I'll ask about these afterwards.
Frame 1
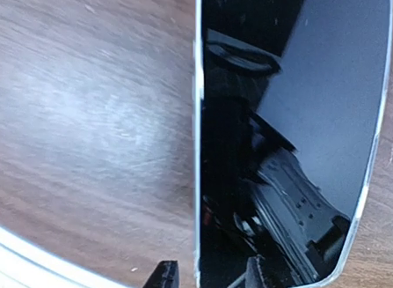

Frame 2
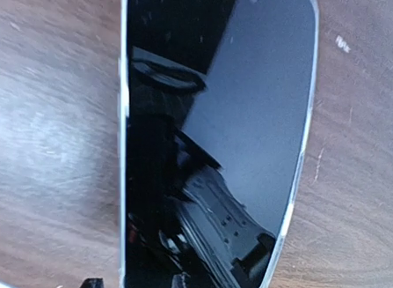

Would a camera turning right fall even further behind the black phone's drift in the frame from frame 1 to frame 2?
yes

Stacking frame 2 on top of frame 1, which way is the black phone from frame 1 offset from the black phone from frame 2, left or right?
right

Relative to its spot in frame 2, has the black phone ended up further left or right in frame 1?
right

